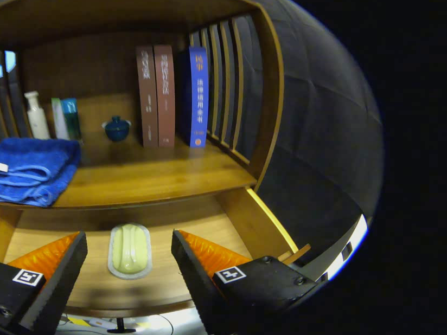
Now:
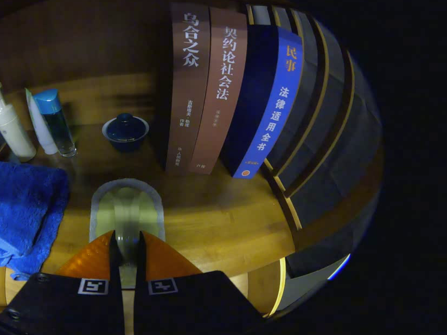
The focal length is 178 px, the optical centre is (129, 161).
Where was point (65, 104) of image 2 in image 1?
[77, 112]
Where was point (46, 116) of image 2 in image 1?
[66, 114]
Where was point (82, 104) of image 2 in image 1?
[87, 116]
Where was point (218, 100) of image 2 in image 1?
[164, 94]
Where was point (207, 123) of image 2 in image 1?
[161, 108]
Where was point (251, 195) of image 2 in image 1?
[206, 153]
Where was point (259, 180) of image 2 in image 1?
[211, 147]
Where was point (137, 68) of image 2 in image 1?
[121, 90]
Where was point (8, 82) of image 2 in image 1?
hidden
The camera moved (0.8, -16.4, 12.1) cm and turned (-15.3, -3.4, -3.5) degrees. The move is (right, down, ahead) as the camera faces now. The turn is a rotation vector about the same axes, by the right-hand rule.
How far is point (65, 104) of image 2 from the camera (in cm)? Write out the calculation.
Match in image 1: (77, 112)
Lens distortion: too large to triangulate
Depth ≈ 34.6 cm
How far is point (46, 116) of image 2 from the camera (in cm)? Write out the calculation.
Match in image 1: (66, 114)
Lens distortion: too large to triangulate
Depth ≈ 23.8 cm
